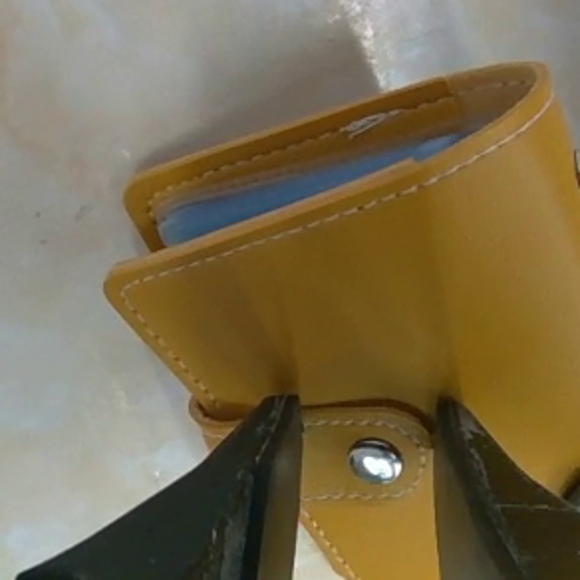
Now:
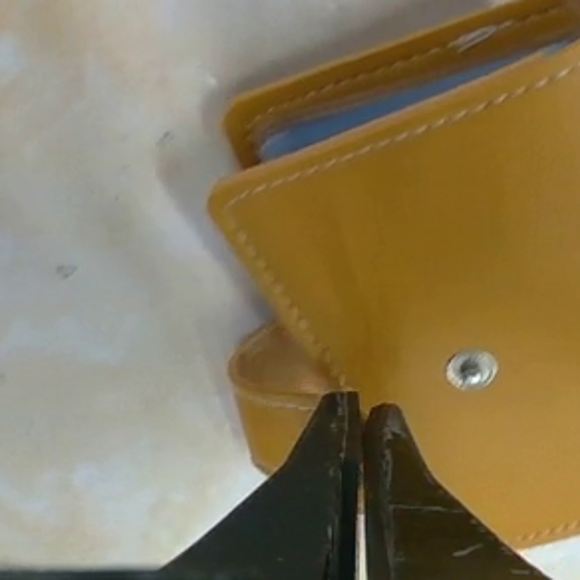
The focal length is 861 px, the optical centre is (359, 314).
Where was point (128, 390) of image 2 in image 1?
[57, 455]
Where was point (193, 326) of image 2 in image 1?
[120, 390]
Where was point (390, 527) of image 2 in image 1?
on the gripper
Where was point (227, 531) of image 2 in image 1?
on the gripper
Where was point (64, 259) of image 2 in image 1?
out of view
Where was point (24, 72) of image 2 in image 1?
out of view
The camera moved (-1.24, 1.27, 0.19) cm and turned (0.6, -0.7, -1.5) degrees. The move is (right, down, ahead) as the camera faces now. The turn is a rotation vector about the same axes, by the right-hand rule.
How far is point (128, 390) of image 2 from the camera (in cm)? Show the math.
In image 1: (57, 455)
Lens distortion: small
Without the rotation = (57, 455) rotated by (-0.6, 0.7, 1.5) degrees = (65, 456)
Shift in y = 456 - 390 = 66 px
Pixels from centre = 456 - 314 = 142 px
Depth = (focal length × move down - pixels from centre × move ahead) / shift = (861 × 1.27 - 142 × 0.19) / 66 = (1093.47 - 26.98) / 66 = 1066.49 / 66 = 16.2 cm
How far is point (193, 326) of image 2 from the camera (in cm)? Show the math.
In image 1: (120, 390)
Lens distortion: small
Without the rotation = (120, 390) rotated by (-0.6, 0.7, 1.5) degrees = (129, 393)
Shift in y = 393 - 326 = 67 px
Pixels from centre = 393 - 314 = 79 px
Depth = (focal length × move down - pixels from centre × move ahead) / shift = (861 × 1.27 - 79 × 0.19) / 67 = (1093.47 - 15.01) / 67 = 1078.46 / 67 = 16.1 cm
